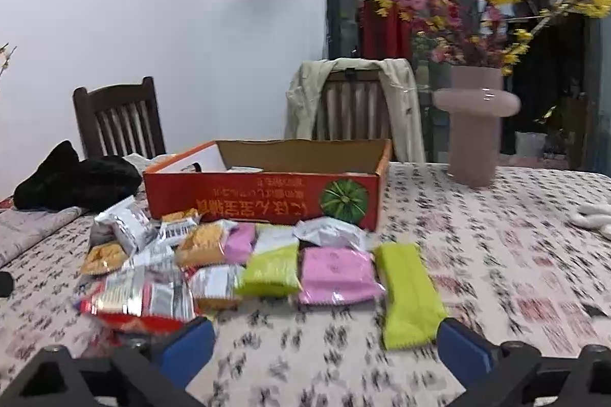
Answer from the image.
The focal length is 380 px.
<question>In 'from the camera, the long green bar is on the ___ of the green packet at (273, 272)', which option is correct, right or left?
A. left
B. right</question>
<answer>B. right</answer>
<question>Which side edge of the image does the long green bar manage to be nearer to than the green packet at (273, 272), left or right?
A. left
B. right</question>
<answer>B. right</answer>
